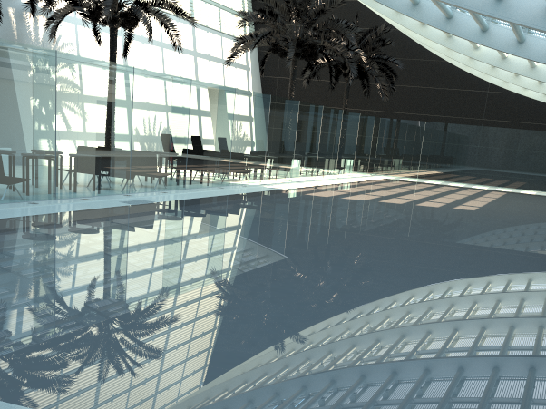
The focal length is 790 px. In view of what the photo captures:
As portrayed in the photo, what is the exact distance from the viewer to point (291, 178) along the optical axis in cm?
2889

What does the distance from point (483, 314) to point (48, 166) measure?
9.59m

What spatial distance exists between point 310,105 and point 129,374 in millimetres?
25189

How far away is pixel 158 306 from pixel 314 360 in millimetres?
1962

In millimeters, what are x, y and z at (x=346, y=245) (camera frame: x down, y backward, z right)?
(661, -13157, 1189)

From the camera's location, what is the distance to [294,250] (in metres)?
12.0

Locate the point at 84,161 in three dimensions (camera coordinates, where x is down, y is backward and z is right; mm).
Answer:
(-827, -16474, -3780)

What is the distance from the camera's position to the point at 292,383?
5.41m

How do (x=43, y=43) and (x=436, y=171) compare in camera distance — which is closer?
(x=43, y=43)

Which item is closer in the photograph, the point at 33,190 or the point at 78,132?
the point at 33,190

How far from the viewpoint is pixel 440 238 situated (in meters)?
15.5

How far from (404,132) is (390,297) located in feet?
104

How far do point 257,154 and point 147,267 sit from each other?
1624 centimetres

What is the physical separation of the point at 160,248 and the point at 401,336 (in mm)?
4739

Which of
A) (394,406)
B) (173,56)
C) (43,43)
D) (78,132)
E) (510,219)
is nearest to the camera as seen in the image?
(394,406)

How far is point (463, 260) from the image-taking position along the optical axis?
12.6 metres

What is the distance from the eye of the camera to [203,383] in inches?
205

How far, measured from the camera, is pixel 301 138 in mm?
29399

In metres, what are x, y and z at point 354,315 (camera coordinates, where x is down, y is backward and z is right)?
(1.07, -7.85, 0.81)

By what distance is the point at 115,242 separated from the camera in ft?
36.6

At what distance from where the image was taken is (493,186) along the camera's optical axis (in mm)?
38793

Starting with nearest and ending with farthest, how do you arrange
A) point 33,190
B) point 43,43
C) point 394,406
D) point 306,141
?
point 394,406 < point 33,190 < point 43,43 < point 306,141

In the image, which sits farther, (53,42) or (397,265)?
(53,42)
